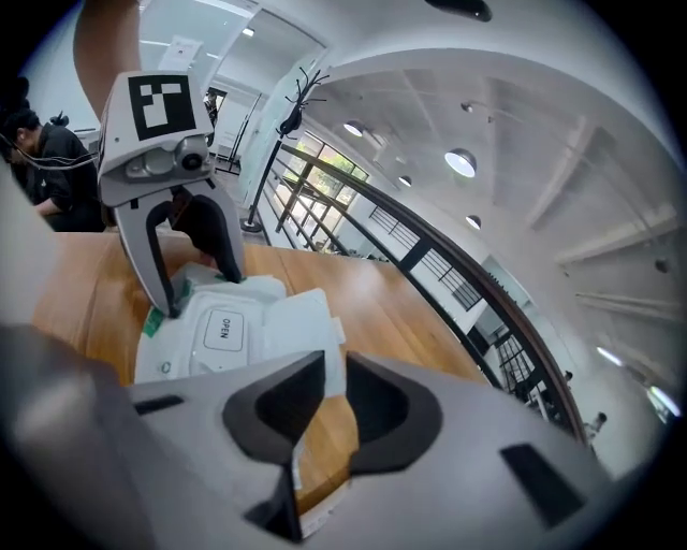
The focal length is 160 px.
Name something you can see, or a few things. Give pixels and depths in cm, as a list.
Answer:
- OPEN label (223,327): 10.7 cm

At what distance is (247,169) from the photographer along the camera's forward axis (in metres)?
1.98

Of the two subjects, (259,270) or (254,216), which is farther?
(254,216)

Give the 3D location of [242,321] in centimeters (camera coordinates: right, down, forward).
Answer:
(-7.9, 4.0, 12.1)

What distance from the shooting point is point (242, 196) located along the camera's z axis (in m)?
2.02

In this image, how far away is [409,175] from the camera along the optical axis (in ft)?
16.27

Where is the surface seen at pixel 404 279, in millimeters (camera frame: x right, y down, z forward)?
(241, 23, 561)

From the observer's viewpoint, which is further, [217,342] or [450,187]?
[450,187]

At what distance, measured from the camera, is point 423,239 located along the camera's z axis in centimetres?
65.8

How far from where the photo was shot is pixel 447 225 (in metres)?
5.04

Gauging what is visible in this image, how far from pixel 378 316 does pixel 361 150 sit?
577.5cm

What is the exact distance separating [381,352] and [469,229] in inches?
251.55

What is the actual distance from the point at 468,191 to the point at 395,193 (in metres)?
2.95

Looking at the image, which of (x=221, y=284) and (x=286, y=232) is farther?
(x=286, y=232)

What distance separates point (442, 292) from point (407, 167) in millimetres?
4606

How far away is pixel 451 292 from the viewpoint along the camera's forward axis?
5143 millimetres

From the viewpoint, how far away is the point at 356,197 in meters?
6.51

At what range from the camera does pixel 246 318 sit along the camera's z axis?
4.95 inches
